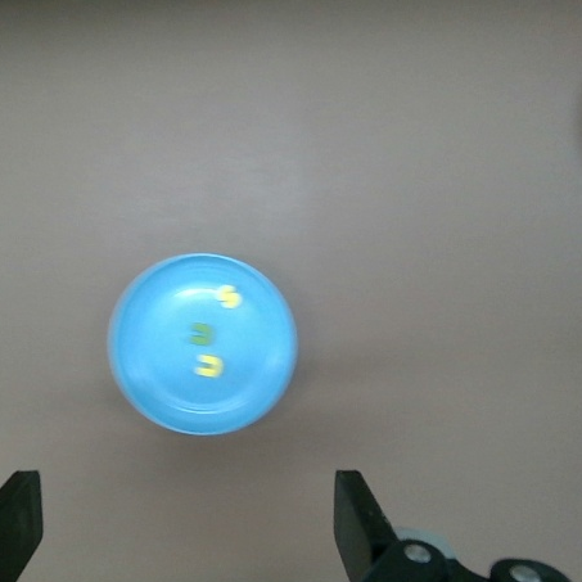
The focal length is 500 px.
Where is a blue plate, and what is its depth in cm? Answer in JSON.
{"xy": [201, 332], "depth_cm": 55.5}
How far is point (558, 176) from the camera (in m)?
0.54
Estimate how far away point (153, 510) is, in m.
0.57
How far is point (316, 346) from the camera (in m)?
0.56
